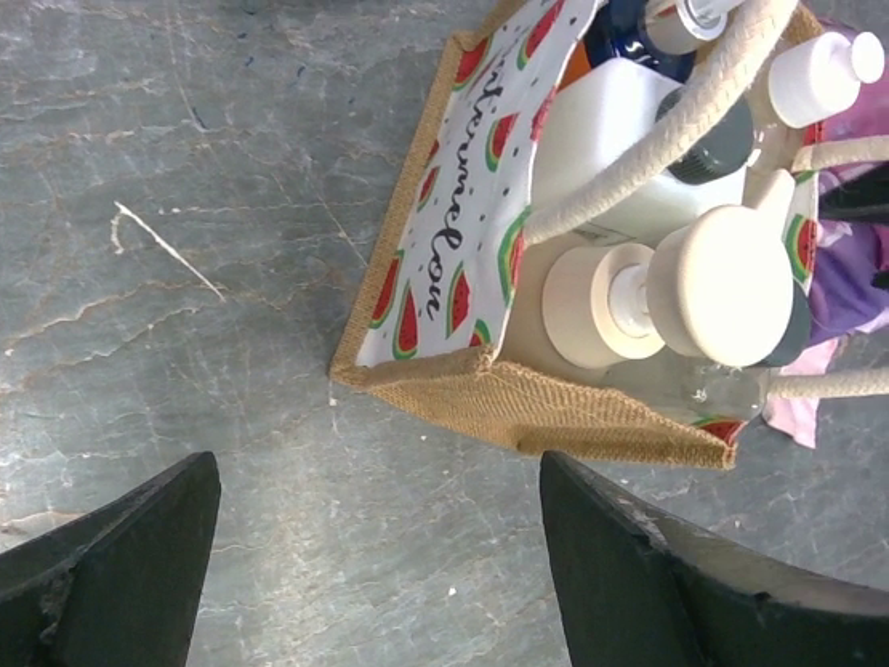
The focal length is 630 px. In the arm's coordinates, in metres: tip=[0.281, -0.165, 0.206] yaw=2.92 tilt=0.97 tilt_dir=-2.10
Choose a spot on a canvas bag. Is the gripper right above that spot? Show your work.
Canvas bag: at (420, 343)
Going straight down, the gripper lands at: (232, 430)
Offset right in the image: about 0.071 m
Offset up in the image: about 0.041 m
Image right, in the arm's axes = (cos(yaw), sin(yaw)) = (cos(2.92), sin(2.92)) = (-0.976, 0.220)
Image up, in the arm's axes = (-sin(yaw), cos(yaw)) = (-0.220, -0.976)
Move = offset right * image right + offset up * image up = 0.071 * (-0.976, 0.220) + 0.041 * (-0.220, -0.976) = (-0.078, -0.024) m
Goal = tip + move = (0.281, -0.165) + (-0.078, -0.024) = (0.203, -0.189) m
Length of the move = sqrt((-0.078)^2 + (-0.024)^2) = 0.082 m
Lined up (within 0.02 m)? 0.082 >= 0.02, so no
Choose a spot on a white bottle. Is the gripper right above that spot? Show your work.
White bottle: at (609, 108)
Going straight down, the gripper lands at: (232, 430)
Offset right in the image: about 0.103 m
Offset up in the image: about 0.117 m
Image right, in the arm's axes = (cos(yaw), sin(yaw)) = (cos(2.92), sin(2.92)) = (-0.976, 0.220)
Image up, in the arm's axes = (-sin(yaw), cos(yaw)) = (-0.220, -0.976)
Move = offset right * image right + offset up * image up = 0.103 * (-0.976, 0.220) + 0.117 * (-0.220, -0.976) = (-0.126, -0.092) m
Goal = tip + move = (0.281, -0.165) + (-0.126, -0.092) = (0.155, -0.257) m
Length of the move = sqrt((-0.126)^2 + (-0.092)^2) = 0.156 m
Lined up (within 0.02 m)? 0.156 >= 0.02, so no
